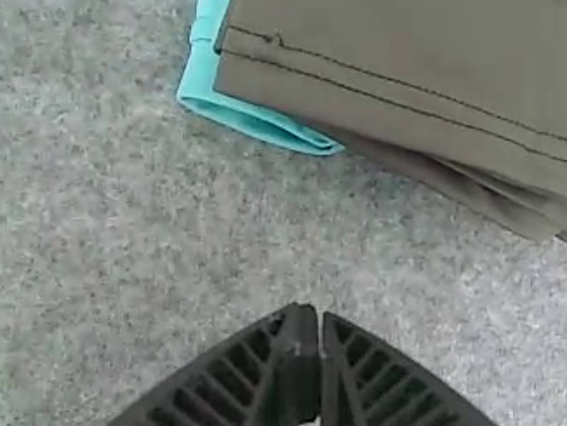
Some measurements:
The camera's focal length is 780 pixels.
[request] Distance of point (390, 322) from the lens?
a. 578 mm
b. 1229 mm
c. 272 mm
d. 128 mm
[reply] c
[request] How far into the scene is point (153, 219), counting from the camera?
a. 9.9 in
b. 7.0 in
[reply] a
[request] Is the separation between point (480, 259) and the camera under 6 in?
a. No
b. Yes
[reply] a
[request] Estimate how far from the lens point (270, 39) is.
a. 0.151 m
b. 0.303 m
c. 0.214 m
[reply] c
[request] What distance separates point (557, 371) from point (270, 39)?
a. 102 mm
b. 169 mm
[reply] b
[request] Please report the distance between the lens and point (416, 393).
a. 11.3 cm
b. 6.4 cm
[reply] a
